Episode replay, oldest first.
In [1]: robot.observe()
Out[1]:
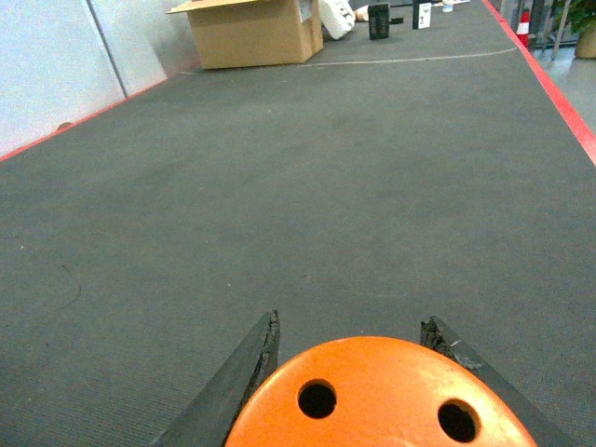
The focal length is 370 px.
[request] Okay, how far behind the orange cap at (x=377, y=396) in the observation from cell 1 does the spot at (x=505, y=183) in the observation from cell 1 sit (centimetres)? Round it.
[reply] ~49 cm
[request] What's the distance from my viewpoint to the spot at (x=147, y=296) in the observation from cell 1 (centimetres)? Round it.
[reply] ~44 cm
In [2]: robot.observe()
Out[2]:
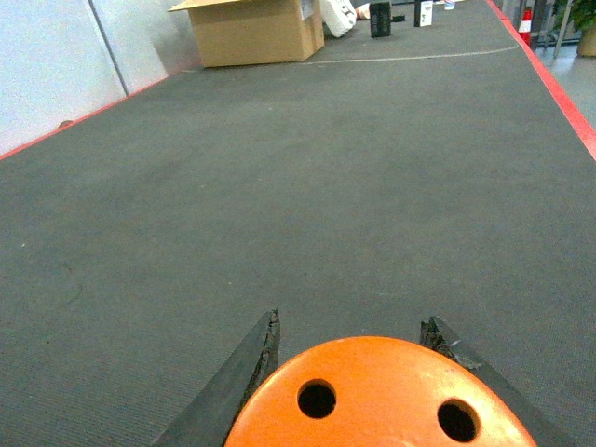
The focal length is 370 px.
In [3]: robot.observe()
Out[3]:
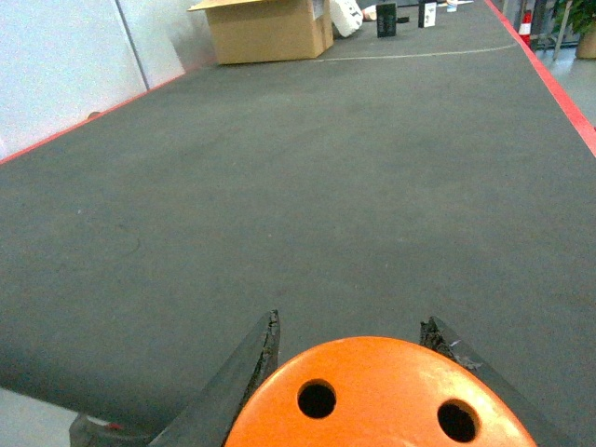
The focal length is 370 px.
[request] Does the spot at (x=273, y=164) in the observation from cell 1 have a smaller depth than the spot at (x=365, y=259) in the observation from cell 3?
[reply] nope
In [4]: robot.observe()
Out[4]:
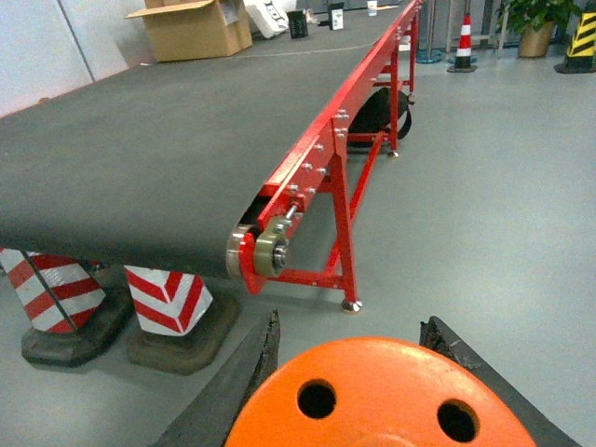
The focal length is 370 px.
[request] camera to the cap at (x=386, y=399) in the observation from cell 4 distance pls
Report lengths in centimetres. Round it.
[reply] ~6 cm
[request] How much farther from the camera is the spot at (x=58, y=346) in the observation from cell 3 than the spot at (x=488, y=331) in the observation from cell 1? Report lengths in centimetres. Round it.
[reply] 7 cm
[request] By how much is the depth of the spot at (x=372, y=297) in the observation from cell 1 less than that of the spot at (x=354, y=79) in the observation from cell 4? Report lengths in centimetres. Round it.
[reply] 77 cm
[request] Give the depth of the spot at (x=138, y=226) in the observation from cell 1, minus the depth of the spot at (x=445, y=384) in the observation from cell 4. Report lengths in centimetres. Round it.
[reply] 52 cm
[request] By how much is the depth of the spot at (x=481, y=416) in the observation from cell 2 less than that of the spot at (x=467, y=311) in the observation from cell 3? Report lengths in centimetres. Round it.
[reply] 31 cm
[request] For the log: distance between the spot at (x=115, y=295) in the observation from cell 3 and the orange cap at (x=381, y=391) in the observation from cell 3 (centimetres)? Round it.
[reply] ~47 cm
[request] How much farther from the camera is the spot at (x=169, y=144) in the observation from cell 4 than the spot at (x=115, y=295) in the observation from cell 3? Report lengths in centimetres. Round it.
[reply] 44 cm
